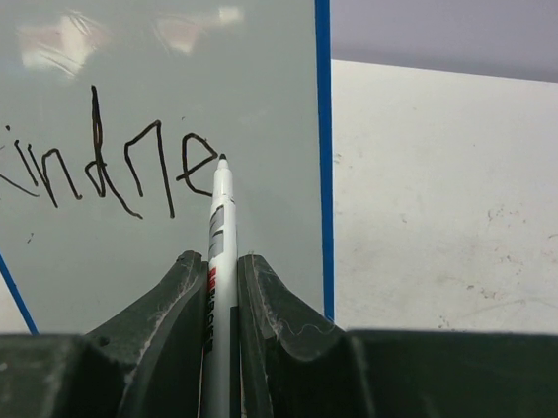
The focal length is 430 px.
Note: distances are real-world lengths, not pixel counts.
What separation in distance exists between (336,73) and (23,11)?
0.50 meters

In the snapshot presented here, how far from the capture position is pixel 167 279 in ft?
0.36

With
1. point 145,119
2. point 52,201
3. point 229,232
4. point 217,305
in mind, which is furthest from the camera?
point 52,201

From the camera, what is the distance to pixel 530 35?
22.04 inches

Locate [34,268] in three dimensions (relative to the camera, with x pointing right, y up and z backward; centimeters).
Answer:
(-15.6, -3.8, -25.7)

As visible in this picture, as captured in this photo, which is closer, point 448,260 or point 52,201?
point 52,201

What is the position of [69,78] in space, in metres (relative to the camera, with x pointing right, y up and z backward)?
(-0.100, 0.063, -0.194)

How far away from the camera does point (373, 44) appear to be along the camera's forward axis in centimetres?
64.6

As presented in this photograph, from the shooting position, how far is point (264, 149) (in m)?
0.21

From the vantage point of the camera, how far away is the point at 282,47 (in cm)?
18.4

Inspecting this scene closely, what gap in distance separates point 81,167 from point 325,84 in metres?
0.13

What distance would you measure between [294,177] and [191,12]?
0.292ft

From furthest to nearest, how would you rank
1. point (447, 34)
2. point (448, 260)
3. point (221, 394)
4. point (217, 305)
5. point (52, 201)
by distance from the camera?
point (447, 34) > point (448, 260) > point (52, 201) > point (217, 305) > point (221, 394)

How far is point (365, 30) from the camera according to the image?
2.076 ft

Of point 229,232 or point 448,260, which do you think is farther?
point 448,260

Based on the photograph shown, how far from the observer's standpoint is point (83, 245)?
245 millimetres

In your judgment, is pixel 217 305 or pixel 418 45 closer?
pixel 217 305

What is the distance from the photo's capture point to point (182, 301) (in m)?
0.09

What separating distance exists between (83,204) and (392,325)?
0.26 m

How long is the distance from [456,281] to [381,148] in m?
0.18

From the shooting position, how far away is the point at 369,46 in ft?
2.13

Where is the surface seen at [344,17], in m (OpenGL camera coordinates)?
(0.093, 0.278, -0.631)

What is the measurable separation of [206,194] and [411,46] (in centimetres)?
51.3
